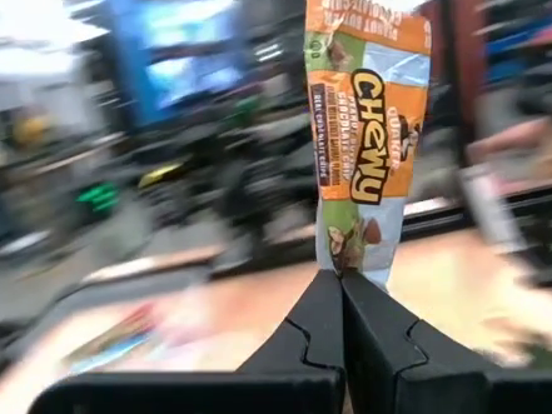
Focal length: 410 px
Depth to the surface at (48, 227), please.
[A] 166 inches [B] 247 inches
[A] 166 inches
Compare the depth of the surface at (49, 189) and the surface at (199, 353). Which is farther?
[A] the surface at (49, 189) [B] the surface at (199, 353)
[A] the surface at (49, 189)
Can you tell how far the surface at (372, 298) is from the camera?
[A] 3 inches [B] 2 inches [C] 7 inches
[A] 3 inches
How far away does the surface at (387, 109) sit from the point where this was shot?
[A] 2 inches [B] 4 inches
[B] 4 inches
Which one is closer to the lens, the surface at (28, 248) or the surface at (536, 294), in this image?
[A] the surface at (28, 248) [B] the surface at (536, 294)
[B] the surface at (536, 294)
